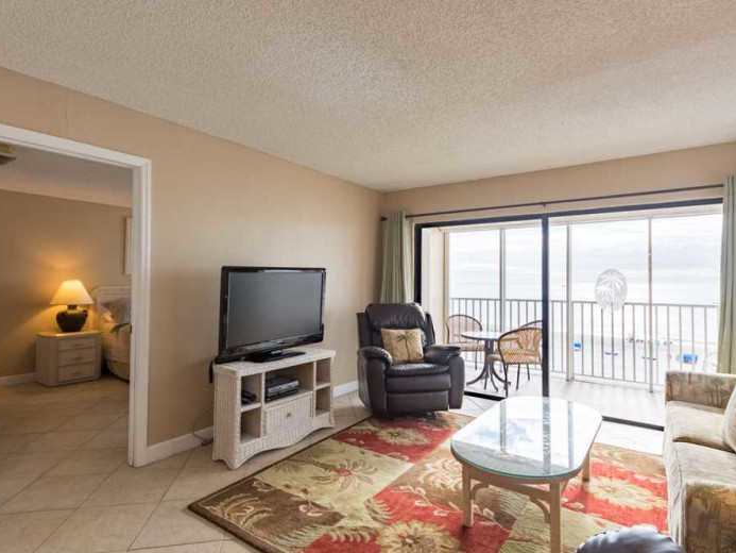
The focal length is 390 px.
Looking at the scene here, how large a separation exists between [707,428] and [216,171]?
148 inches

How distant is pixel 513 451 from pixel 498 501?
1.60 ft

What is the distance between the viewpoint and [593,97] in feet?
7.93

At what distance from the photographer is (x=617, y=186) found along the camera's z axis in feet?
11.7

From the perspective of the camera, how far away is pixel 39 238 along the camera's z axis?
5248mm

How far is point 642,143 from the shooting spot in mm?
3171

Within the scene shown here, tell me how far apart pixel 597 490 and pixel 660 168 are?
9.17 feet

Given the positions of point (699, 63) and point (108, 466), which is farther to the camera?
point (108, 466)

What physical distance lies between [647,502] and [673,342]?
3469 mm

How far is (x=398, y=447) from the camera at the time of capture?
9.88 feet

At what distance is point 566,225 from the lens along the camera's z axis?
17.1 feet

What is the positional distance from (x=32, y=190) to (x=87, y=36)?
4323mm

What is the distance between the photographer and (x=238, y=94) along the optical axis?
2.49 m

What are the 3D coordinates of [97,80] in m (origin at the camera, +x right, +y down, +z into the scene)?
(-1.61, -1.17, 2.36)

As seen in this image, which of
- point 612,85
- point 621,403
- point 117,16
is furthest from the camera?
point 621,403

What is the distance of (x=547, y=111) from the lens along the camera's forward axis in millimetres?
2623

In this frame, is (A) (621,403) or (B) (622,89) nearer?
(B) (622,89)

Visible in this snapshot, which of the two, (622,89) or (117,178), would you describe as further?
(117,178)

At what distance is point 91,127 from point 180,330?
149 cm

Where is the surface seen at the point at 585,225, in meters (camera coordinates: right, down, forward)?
(2.95, -0.68, 5.13)

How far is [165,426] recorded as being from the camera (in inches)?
115

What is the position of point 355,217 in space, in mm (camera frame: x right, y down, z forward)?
(-149, -721, 4727)

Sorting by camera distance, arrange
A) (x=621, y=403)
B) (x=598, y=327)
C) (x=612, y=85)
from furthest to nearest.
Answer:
1. (x=598, y=327)
2. (x=621, y=403)
3. (x=612, y=85)
